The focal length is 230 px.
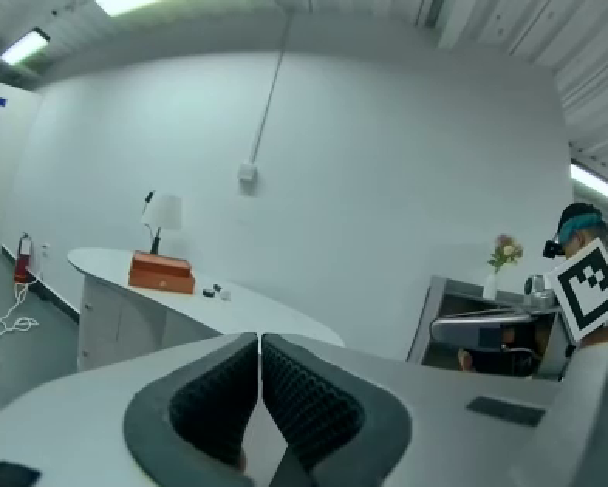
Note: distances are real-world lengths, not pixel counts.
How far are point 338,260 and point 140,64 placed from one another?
215.9cm

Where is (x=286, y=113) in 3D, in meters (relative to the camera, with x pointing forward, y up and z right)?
(1.197, 0.729, -0.076)

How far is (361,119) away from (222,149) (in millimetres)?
797

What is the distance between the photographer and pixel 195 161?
1.220m

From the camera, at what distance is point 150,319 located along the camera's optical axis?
2.649 feet

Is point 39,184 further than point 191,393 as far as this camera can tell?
Yes

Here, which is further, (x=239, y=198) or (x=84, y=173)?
(x=84, y=173)

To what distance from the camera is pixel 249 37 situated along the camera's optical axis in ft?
4.047

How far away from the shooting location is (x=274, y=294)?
116.3cm

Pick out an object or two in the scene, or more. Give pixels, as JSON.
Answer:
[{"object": "box", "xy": [161, 271]}]

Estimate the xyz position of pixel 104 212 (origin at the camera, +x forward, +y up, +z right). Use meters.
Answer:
(1.257, 0.193, -1.382)

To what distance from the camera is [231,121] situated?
1214 mm

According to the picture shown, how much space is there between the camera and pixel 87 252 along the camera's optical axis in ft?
2.536

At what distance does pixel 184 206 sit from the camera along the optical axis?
1214 millimetres

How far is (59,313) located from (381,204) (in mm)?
2447

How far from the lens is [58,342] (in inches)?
38.76

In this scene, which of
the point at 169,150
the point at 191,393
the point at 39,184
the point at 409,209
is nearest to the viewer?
the point at 191,393

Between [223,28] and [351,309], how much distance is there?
2080mm
